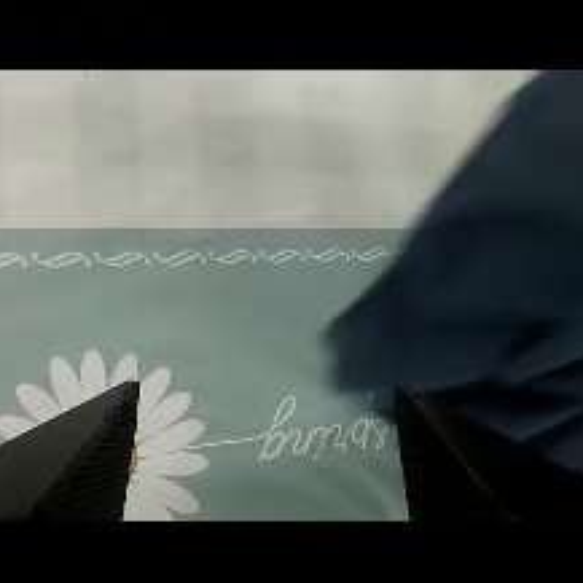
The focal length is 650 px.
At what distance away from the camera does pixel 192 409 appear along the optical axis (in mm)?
383

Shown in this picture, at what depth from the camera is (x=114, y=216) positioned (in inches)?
15.25

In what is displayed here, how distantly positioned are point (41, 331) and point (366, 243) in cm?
22.6

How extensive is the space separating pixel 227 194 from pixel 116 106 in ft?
0.286

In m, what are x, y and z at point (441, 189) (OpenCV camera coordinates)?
(0.115, -0.078, 0.498)

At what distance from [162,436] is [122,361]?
5.0 centimetres

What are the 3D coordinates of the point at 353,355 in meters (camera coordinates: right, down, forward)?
(0.042, 0.044, 0.436)

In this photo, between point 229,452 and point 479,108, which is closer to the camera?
point 229,452

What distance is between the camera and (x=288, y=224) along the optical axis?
43.7 cm

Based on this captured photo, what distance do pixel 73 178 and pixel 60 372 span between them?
115mm

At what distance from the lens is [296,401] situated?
412 mm

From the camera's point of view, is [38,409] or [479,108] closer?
[38,409]

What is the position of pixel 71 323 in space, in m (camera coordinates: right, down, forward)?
(-0.125, 0.018, 0.364)

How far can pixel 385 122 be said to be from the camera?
489 millimetres

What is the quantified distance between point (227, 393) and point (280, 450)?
0.162ft

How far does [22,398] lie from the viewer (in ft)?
1.133

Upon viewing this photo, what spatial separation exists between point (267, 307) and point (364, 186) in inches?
4.77

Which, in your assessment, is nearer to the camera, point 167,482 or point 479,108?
point 167,482

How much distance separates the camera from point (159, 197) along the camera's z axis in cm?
40.2

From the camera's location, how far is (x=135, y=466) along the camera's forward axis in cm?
36.1

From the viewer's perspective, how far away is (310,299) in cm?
43.2
